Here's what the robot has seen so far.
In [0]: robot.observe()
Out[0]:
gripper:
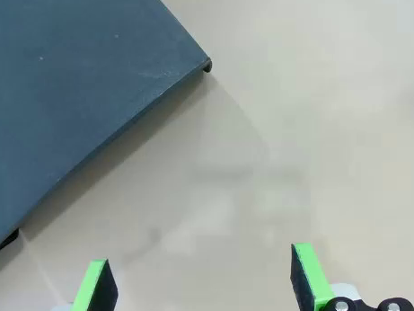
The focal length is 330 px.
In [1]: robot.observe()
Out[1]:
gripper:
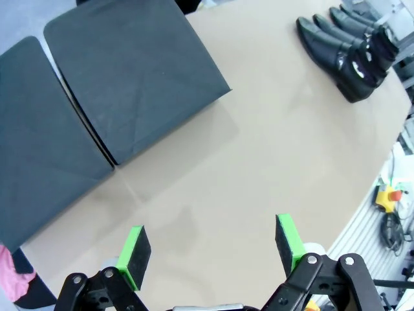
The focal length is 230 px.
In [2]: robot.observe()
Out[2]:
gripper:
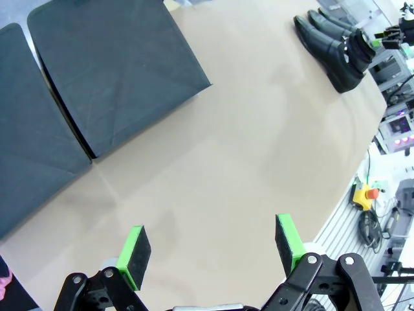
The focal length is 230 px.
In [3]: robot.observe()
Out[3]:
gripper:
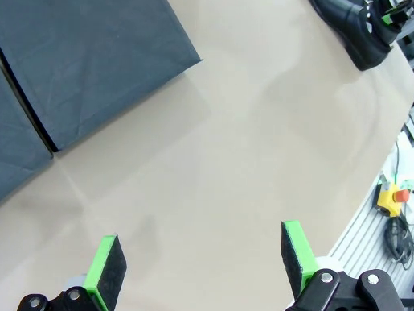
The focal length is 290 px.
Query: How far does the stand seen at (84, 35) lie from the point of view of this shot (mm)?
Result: 290mm
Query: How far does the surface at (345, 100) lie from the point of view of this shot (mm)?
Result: 571mm
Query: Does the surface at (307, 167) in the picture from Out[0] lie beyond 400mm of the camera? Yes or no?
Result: no
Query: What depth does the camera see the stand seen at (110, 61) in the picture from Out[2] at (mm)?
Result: 290mm
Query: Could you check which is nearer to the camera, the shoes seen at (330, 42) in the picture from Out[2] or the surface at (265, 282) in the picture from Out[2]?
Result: the surface at (265, 282) in the picture from Out[2]
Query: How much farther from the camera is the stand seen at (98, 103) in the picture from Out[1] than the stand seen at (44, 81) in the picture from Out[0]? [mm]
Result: 98mm
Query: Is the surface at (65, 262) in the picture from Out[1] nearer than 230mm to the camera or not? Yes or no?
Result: no
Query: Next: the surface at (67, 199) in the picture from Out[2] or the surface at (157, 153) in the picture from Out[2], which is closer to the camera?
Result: the surface at (67, 199) in the picture from Out[2]
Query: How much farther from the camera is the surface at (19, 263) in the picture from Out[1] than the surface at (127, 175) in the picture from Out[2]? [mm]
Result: 240mm
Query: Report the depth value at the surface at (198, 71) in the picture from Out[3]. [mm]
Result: 436mm
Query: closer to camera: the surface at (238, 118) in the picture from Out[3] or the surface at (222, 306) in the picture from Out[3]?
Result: the surface at (222, 306) in the picture from Out[3]
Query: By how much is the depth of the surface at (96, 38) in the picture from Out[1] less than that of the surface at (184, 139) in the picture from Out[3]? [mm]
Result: 120mm
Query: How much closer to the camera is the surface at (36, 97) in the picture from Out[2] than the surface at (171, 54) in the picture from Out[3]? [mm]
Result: 107mm
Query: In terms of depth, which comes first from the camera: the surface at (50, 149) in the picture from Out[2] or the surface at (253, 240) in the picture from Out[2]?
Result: the surface at (50, 149) in the picture from Out[2]
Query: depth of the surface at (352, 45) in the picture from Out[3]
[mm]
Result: 593mm
